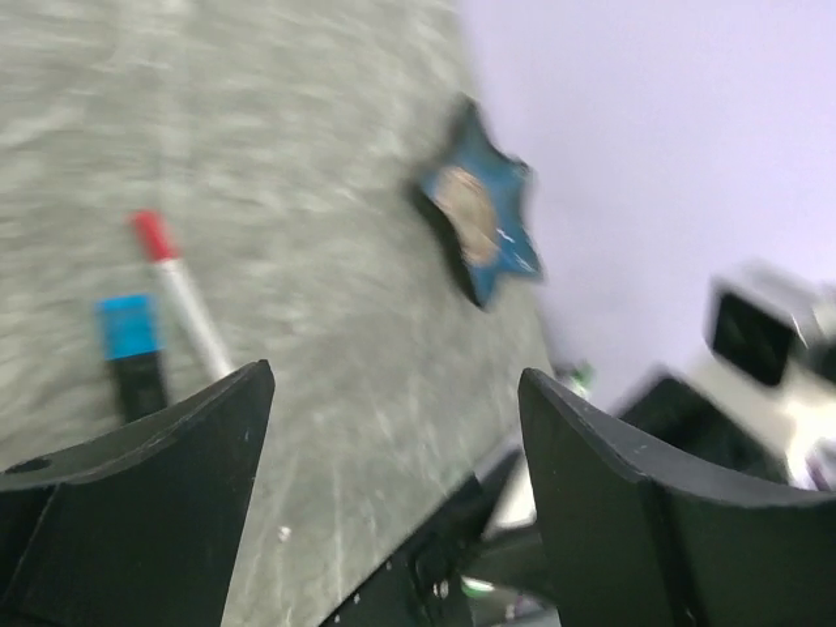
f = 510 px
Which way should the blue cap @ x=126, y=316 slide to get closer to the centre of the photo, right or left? right
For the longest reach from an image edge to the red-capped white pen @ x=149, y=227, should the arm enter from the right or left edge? right
